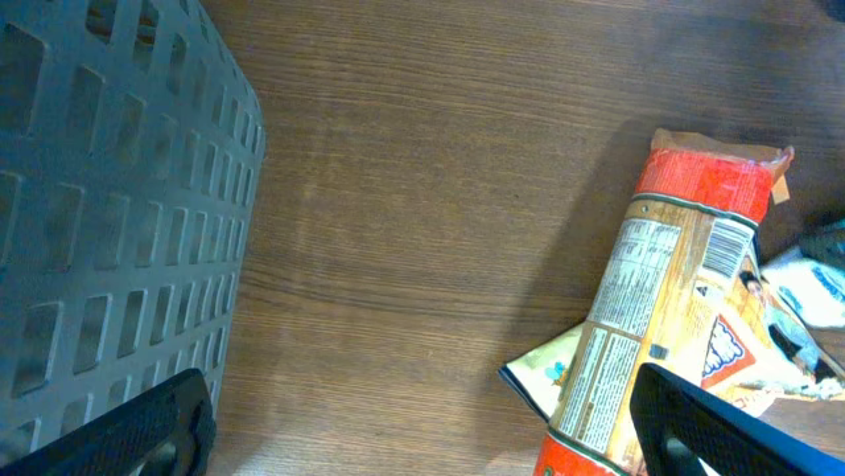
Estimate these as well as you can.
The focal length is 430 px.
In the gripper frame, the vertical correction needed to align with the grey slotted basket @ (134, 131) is 3.4 cm up.
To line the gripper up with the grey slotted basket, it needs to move 12.1 cm left.
